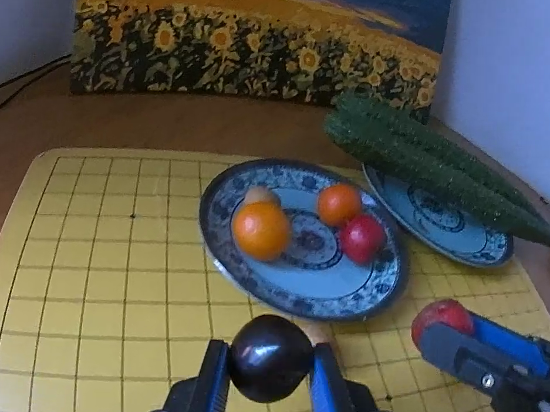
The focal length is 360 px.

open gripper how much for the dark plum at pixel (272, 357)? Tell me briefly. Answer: Around 1.1 in, I'd say.
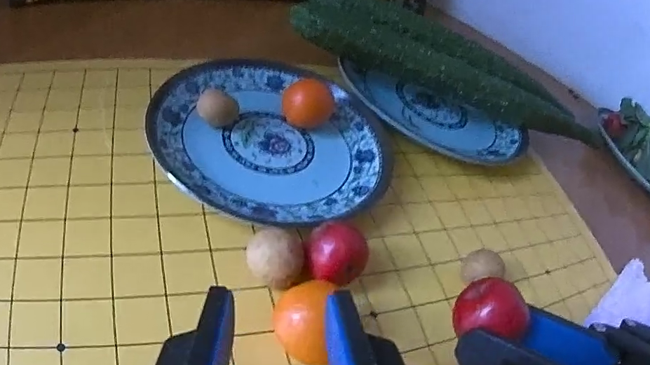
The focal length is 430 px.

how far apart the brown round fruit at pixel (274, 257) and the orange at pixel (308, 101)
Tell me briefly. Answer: Roughly 4.4 in in a straight line.
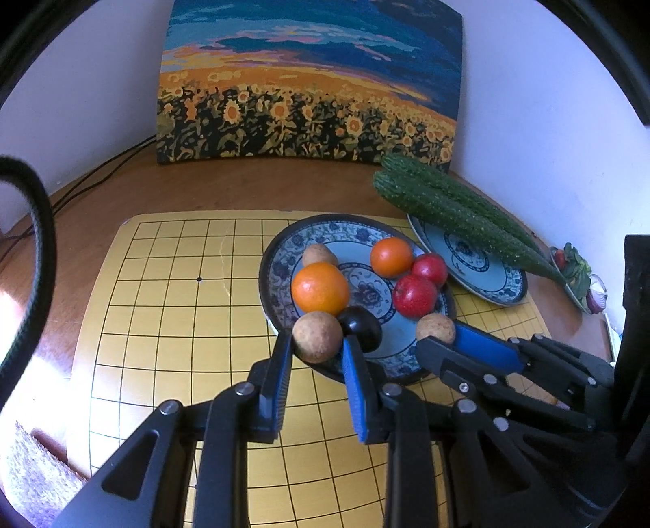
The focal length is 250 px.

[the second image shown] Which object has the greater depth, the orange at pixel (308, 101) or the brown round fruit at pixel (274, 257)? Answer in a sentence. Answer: The orange is the farther one.
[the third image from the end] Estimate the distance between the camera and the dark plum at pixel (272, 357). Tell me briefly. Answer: Depth: 4.2 in.
